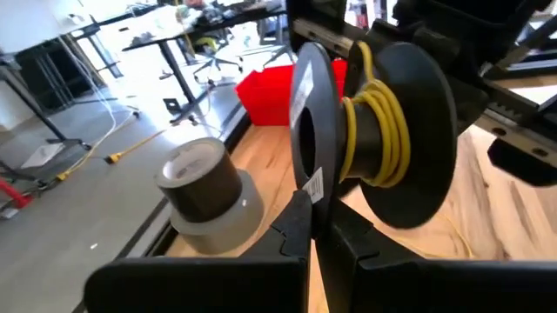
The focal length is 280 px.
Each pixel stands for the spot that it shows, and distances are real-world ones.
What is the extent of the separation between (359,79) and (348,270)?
0.384ft

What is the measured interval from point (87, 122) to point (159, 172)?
12.931 feet

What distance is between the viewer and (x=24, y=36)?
124.30 inches

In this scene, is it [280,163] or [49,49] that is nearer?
[280,163]

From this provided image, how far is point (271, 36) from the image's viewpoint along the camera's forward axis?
10.423 feet

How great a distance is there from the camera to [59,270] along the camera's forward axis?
1645mm

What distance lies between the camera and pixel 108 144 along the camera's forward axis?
114.79 inches

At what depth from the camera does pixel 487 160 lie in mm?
414

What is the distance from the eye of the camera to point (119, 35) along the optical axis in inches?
97.21

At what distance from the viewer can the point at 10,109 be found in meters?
3.150

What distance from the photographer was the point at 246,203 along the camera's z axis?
0.413 metres

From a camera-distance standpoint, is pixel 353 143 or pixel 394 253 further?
pixel 353 143

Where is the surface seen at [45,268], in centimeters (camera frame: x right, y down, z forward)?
(-143.2, 66.3, 169.7)

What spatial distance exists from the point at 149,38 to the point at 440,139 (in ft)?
9.159

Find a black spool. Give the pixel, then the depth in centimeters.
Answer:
(412, 129), 10.2 centimeters

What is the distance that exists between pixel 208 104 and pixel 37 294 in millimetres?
2112

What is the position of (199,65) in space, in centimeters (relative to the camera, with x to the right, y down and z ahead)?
(-103.1, -118.9, 356.1)

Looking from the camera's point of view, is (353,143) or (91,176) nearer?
(353,143)
